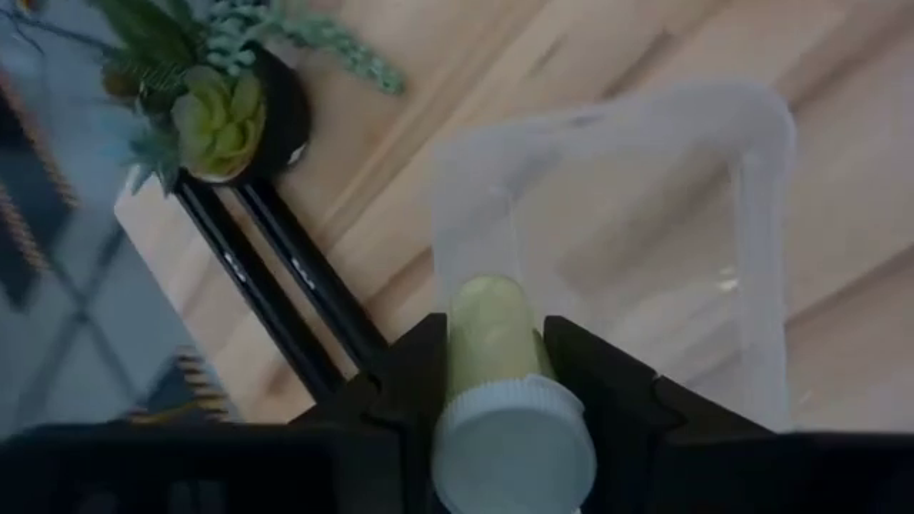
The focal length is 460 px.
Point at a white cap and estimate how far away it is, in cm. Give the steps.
Pixel: (516, 459)
Edge pixels: (436, 444), (591, 444)
Span in pixels = 591 - 436 = 155 px
Actual span ≈ 2.5 cm
Depth = focal length × actual span / span in pixels = 460 × 2.5 / 155 = 7.4 cm
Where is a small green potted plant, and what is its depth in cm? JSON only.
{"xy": [192, 72], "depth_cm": 27.8}
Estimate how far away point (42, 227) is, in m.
2.02
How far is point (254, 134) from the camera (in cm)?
28.8
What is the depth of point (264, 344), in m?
0.39
